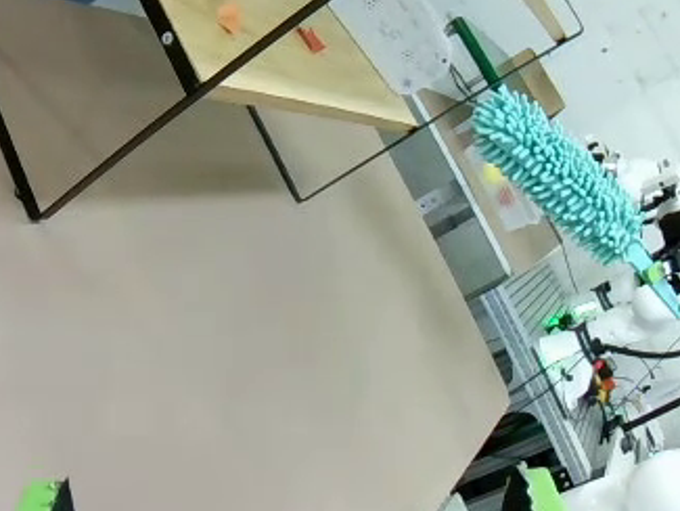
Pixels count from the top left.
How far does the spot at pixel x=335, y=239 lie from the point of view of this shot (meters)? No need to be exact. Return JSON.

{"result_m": 0.88}

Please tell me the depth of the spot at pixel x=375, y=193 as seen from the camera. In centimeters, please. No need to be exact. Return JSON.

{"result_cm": 107}

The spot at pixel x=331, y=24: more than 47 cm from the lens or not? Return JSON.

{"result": true}

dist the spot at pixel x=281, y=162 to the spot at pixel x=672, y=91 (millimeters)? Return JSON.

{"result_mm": 3192}

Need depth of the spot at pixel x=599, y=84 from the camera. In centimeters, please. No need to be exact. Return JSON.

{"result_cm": 359}

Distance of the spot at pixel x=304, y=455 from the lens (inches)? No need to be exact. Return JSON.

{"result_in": 25}

